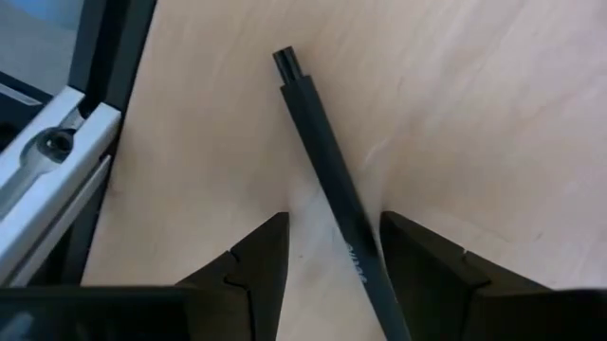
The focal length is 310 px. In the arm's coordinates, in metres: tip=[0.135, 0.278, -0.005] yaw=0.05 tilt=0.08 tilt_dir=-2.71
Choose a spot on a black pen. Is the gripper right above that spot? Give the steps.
Black pen: at (327, 180)
Where the gripper would land: (334, 224)
Gap right in the picture ≈ -0.003 m
Gap up in the picture ≈ 0.017 m
Picture right, in the arm's axes = (cos(yaw), sin(yaw)) = (cos(0.05), sin(0.05)) = (0.999, 0.050)
Picture up, in the arm's axes = (-sin(yaw), cos(yaw)) = (-0.050, 0.999)
Move = gap right · picture right + gap up · picture up = -0.003 · (0.999, 0.050) + 0.017 · (-0.050, 0.999) = (-0.004, 0.017) m
Goal = tip + move = (0.135, 0.278) + (-0.004, 0.017) = (0.131, 0.295) m
Distance to move = √((-0.004)² + 0.017²) = 0.017 m
Lined up (within 0.02 m)? 0.017 < 0.02, so yes
